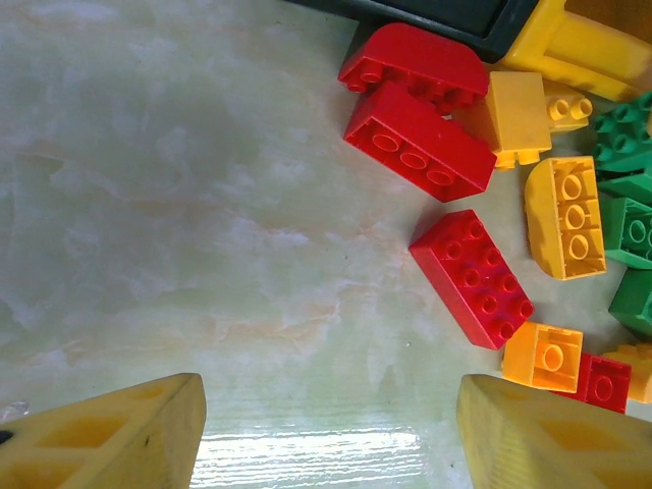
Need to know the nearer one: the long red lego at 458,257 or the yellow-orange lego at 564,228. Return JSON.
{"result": "long red lego"}
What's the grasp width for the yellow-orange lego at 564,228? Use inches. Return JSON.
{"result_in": 1.5}
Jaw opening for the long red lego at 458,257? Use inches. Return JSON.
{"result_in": 1.4}
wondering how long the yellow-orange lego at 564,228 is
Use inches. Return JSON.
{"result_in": 2.5}
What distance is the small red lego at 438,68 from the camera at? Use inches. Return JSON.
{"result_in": 6.9}
